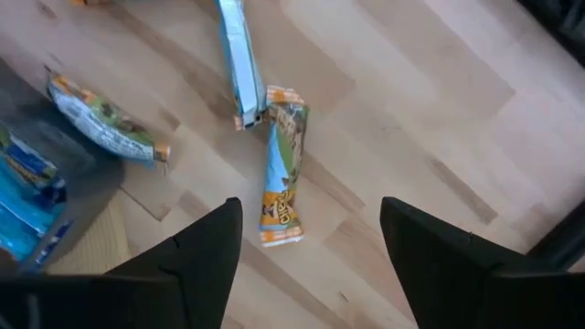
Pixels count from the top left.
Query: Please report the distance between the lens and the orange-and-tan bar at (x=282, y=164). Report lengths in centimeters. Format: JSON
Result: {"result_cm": 24.7}
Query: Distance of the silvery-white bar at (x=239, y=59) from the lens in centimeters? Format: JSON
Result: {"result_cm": 23.3}
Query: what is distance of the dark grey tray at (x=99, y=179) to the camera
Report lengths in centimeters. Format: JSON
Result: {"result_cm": 24.3}
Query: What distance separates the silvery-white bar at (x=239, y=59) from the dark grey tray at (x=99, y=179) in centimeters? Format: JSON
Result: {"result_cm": 15.1}
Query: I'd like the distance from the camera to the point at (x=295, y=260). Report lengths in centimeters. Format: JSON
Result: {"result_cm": 28.4}
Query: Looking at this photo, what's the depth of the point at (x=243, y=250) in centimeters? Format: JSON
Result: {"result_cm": 28.4}
